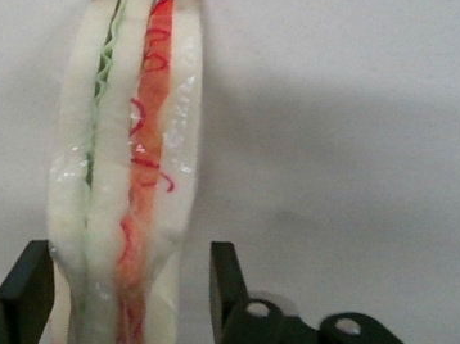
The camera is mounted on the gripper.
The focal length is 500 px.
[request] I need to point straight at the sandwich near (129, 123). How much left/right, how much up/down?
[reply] left 0.0 inches and up 1.8 inches
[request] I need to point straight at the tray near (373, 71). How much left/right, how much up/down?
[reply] right 3.9 inches and up 2.3 inches
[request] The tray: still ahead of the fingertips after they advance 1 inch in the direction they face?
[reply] yep
